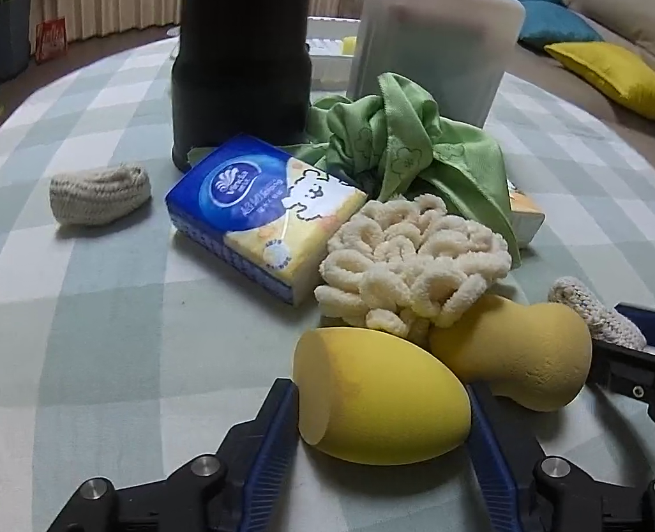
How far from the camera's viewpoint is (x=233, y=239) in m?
0.144

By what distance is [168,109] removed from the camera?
0.272 m

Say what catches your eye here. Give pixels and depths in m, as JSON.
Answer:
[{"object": "green cloth", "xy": [414, 145], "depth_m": 0.146}, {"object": "rolled beige sock", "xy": [101, 193], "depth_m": 0.165}, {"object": "black canister", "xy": [244, 55], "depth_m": 0.168}, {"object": "cream loopy scrunchie", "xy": [414, 266], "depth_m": 0.117}, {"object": "tan gourd-shaped sponge", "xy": [516, 349], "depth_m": 0.105}, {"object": "yellow egg-shaped sponge", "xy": [378, 403], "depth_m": 0.088}]

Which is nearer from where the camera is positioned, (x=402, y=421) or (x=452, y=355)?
(x=402, y=421)

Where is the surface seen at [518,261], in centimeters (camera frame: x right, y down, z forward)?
(8.1, -0.3, 15.5)

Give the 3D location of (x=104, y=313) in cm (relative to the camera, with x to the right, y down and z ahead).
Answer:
(-9.0, 1.7, 14.0)

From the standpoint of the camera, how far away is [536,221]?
177 mm

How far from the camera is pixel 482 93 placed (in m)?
0.219

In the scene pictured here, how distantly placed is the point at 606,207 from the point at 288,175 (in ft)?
0.792

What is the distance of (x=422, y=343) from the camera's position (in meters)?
0.118

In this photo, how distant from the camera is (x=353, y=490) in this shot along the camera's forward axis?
10.4 cm

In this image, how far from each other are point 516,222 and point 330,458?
0.443 ft

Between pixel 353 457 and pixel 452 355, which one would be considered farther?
pixel 452 355

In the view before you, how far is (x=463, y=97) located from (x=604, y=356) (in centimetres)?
17.3

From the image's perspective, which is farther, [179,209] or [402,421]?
[179,209]

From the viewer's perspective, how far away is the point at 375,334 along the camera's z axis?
4.05 inches

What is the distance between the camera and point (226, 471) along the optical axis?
0.238 ft

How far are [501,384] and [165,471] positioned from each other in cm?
10.7
